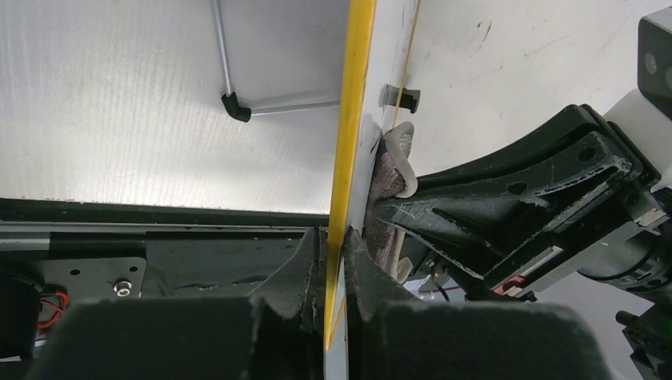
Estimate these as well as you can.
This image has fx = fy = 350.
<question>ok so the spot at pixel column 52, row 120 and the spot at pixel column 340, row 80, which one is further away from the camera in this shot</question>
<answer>spot at pixel column 340, row 80</answer>
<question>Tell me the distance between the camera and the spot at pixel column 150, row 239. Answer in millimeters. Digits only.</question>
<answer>293</answer>
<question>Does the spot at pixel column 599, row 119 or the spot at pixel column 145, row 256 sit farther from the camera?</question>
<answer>spot at pixel column 145, row 256</answer>
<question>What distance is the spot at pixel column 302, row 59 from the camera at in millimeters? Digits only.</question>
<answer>258</answer>
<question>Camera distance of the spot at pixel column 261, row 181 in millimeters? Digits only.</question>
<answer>309</answer>
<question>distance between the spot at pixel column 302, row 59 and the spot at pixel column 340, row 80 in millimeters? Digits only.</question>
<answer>40</answer>
